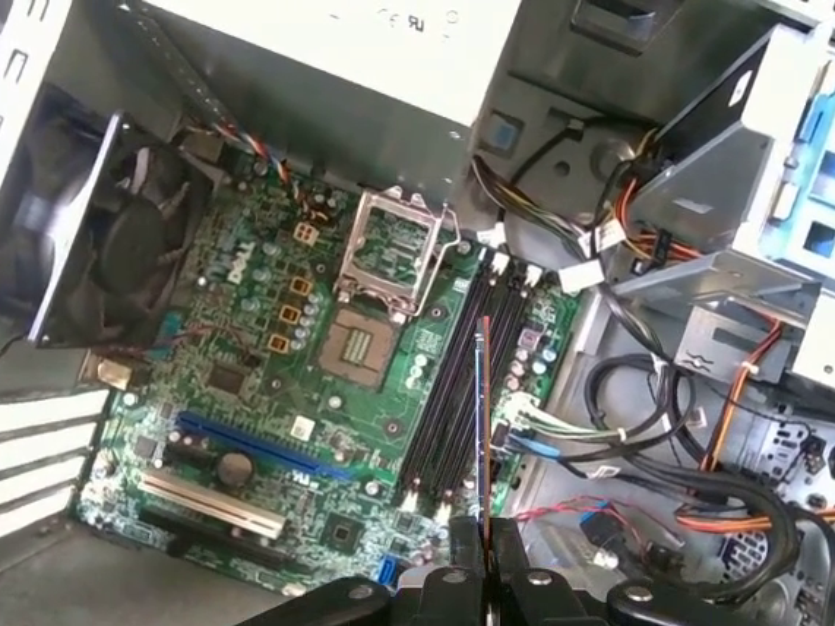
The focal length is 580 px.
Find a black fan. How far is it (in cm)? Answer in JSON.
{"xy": [97, 215], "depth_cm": 21.6}
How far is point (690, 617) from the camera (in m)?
0.101
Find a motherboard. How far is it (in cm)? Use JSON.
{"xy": [285, 446], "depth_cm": 34.9}
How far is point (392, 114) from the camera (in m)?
0.228
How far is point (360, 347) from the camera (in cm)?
35.1
